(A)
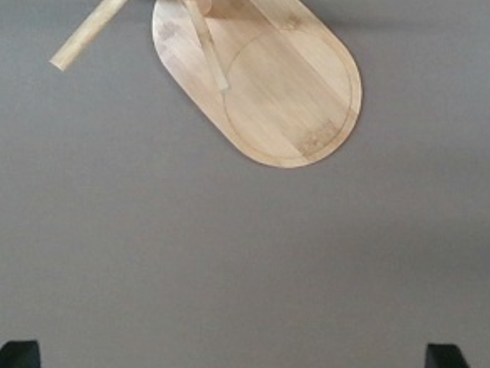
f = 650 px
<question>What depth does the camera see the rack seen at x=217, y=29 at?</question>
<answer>59.3 cm</answer>
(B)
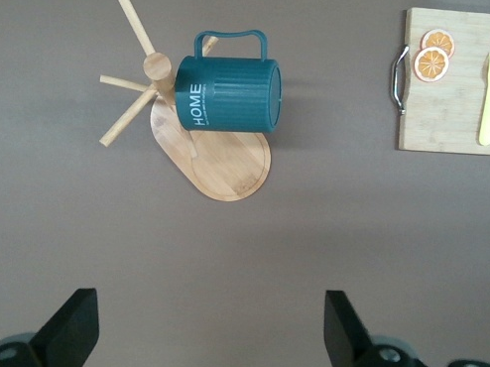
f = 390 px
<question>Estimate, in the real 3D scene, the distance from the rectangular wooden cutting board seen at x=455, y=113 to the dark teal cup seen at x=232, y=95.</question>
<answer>46.4 cm</answer>
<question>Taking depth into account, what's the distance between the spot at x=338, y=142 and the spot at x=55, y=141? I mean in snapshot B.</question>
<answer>46.3 cm</answer>
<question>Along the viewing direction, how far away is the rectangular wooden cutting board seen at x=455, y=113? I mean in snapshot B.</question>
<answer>65.4 cm</answer>
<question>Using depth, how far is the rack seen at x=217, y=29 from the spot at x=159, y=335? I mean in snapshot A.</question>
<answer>29.8 cm</answer>
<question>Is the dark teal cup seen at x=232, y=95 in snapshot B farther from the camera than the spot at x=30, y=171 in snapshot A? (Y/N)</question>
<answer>N</answer>
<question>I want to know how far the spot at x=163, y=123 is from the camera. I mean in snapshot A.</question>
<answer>61.7 cm</answer>
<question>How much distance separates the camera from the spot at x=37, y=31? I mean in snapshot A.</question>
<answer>60.8 cm</answer>
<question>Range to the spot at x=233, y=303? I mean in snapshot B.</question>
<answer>65.2 cm</answer>
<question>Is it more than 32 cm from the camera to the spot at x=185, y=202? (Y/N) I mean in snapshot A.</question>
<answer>Y</answer>
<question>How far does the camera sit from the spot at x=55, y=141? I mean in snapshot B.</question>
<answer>60.0 cm</answer>
